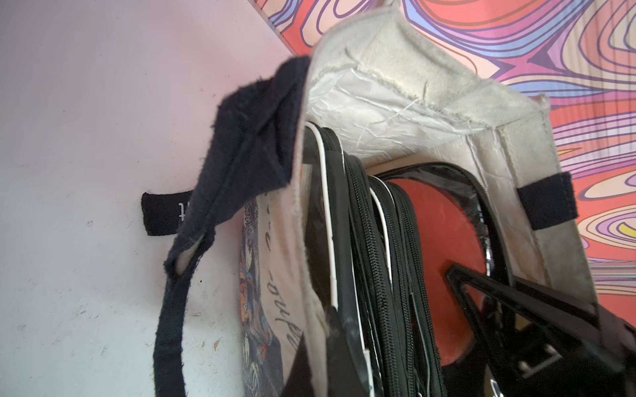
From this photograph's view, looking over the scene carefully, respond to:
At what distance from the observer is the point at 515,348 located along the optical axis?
161mm

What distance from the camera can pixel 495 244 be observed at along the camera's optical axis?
0.622 ft

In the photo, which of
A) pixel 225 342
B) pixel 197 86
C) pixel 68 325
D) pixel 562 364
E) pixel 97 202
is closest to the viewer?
pixel 562 364

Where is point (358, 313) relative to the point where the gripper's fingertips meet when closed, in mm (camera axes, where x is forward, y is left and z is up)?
(29, -22, -12)

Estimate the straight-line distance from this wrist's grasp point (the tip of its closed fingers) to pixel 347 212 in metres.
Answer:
0.057

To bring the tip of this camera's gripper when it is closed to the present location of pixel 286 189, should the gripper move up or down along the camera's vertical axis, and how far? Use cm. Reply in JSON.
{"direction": "up", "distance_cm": 5.3}

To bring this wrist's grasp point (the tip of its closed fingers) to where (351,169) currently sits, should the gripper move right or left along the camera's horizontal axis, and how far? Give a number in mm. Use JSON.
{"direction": "right", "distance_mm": 22}

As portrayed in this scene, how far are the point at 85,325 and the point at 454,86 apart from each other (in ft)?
0.979

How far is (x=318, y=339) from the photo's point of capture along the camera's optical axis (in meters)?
0.071

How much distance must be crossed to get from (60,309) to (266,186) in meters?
0.201

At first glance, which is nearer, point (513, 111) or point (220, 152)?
point (220, 152)

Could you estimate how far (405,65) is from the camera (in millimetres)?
116

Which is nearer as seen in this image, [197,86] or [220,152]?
[220,152]

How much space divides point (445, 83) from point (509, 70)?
35.9 centimetres

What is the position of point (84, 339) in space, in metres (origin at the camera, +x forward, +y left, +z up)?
(0.162, 0.172, -0.099)

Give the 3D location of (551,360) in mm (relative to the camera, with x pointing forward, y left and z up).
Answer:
(145, -153, -101)

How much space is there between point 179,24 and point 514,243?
0.417 m

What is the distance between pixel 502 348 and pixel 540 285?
6.1 centimetres

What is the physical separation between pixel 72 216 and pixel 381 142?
255mm

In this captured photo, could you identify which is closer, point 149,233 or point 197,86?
point 149,233

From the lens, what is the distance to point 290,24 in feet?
1.293

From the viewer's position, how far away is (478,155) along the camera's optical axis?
19.3cm

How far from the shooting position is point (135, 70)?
0.224 m

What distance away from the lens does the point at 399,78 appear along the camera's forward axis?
0.124m

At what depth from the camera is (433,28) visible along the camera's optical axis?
34.7cm

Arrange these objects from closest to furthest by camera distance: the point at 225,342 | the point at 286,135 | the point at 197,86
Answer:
1. the point at 286,135
2. the point at 225,342
3. the point at 197,86

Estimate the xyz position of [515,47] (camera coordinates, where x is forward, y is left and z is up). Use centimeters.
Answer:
(34.0, -30.2, 21.4)
